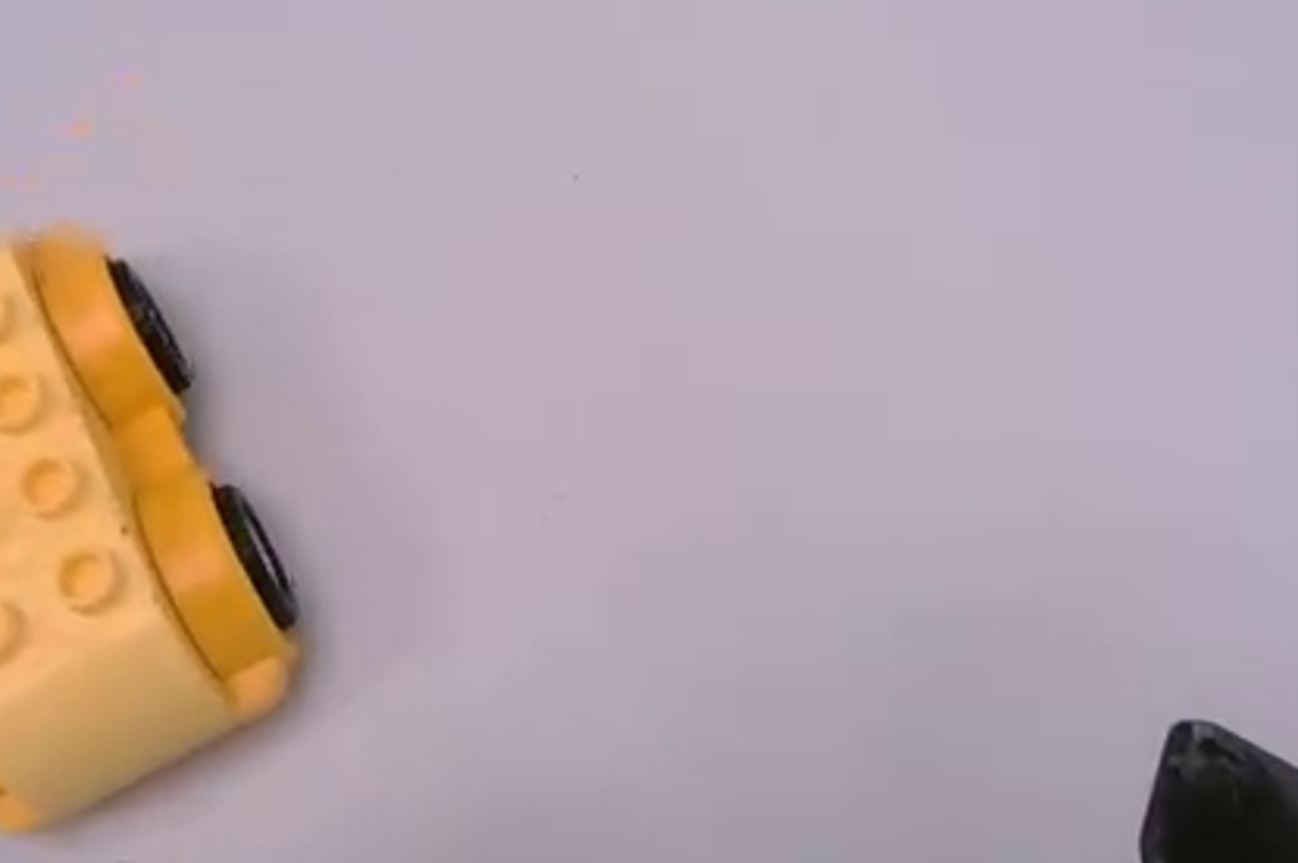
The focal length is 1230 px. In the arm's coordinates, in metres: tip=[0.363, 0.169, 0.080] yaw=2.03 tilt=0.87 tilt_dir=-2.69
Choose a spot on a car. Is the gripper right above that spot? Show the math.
Car: at (20, 495)
Spot straight below the gripper: (550, 852)
Offset right in the image ≈ -0.078 m
Offset up in the image ≈ 0.048 m
Image right, in the arm's axes = (cos(yaw), sin(yaw)) = (cos(2.03), sin(2.03)) = (-0.443, 0.896)
Image up, in the arm's axes = (-sin(yaw), cos(yaw)) = (-0.896, -0.443)
Move = offset right · image right + offset up · image up = -0.078 · (-0.443, 0.896) + 0.048 · (-0.896, -0.443) = (-0.008, -0.091) m
Goal = tip + move = (0.363, 0.169) + (-0.008, -0.091) = (0.355, 0.078) m
Distance to move = √((-0.008)² + (-0.091)²) = 0.091 m
Lined up (within 0.02 m)? 0.091 ≥ 0.02, so no
